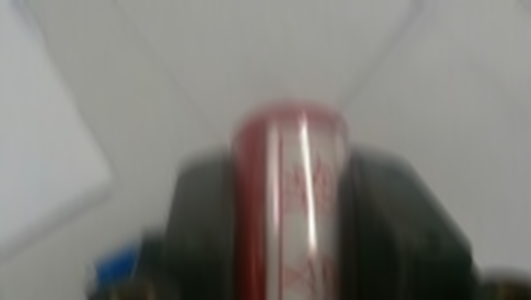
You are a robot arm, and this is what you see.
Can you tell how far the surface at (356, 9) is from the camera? 25.7 centimetres.
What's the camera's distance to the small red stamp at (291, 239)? It's 9.0 centimetres away.
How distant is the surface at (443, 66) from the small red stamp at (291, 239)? It's about 17.7 centimetres.
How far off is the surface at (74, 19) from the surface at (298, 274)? The distance is about 18.9 centimetres.
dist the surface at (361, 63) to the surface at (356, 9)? Looks like 2.8 centimetres.
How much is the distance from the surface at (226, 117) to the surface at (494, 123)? approx 10.5 centimetres
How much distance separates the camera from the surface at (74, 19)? The camera is 24.1 centimetres from the surface at (74, 19).
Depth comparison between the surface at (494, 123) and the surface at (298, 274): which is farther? The surface at (494, 123) is more distant.
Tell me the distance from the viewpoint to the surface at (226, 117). That's 22.6 centimetres.
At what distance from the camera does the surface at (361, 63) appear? About 24.4 centimetres from the camera.
